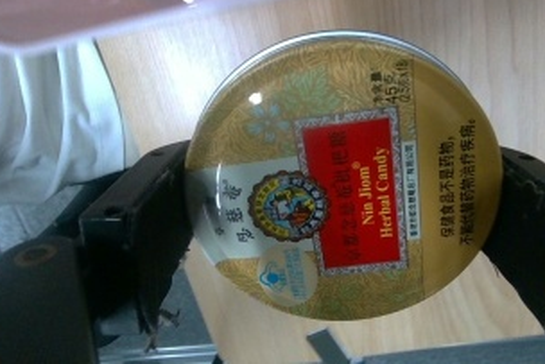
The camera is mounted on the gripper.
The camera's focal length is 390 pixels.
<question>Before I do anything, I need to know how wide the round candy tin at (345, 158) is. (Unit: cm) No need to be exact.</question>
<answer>roughly 7 centimetres</answer>
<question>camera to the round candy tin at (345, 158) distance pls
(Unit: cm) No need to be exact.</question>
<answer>The depth is 8 centimetres.</answer>
